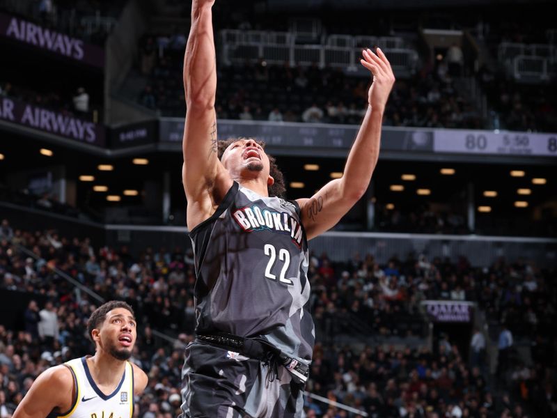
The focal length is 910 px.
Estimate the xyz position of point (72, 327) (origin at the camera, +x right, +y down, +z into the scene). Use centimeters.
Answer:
(-415, 239, 1842)

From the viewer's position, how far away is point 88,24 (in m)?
35.1

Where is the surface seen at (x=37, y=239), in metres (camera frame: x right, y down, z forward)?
(-6.47, 0.81, 24.48)

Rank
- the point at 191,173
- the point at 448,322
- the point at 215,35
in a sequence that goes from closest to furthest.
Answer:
the point at 191,173 → the point at 448,322 → the point at 215,35

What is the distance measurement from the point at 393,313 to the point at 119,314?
19980 millimetres

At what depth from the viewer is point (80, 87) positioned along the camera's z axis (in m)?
34.8

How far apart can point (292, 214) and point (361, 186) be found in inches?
16.0

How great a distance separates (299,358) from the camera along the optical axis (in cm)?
448

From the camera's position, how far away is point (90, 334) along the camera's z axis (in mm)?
6941

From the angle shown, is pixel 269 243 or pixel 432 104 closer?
pixel 269 243

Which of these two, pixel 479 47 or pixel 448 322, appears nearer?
pixel 448 322

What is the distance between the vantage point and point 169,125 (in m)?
31.8

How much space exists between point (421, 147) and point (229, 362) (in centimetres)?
2906

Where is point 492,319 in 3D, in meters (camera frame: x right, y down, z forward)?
(6.61, 3.41, 28.20)

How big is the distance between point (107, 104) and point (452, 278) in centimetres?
1425

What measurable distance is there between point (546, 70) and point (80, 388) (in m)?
34.7

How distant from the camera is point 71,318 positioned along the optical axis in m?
18.6

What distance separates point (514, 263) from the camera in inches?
1268

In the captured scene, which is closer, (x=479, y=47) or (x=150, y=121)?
(x=150, y=121)

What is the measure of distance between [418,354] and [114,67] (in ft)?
56.7

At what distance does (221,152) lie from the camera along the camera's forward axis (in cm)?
538

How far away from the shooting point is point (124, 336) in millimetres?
6812

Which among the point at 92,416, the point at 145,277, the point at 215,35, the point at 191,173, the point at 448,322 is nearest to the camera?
the point at 191,173
